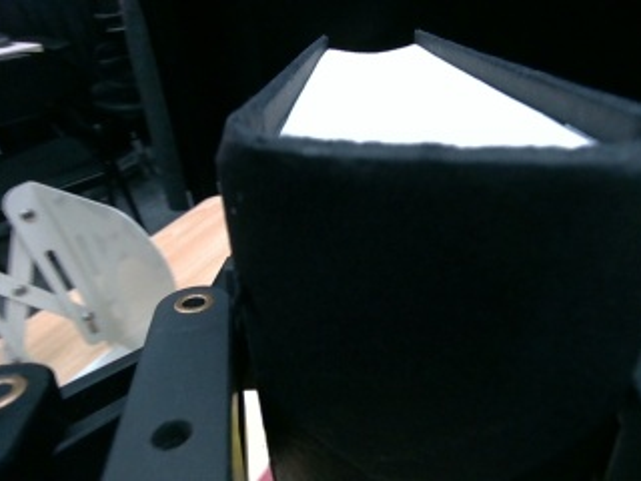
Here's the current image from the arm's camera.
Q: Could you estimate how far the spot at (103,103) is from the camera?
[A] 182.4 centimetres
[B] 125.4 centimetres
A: A
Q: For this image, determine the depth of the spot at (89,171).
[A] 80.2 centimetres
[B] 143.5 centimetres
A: B
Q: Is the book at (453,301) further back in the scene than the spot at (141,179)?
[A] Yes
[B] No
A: B
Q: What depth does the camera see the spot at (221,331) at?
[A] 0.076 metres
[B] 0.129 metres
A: A
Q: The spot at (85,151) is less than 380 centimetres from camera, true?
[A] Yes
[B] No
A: A
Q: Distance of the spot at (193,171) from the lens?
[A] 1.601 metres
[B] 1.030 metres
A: A
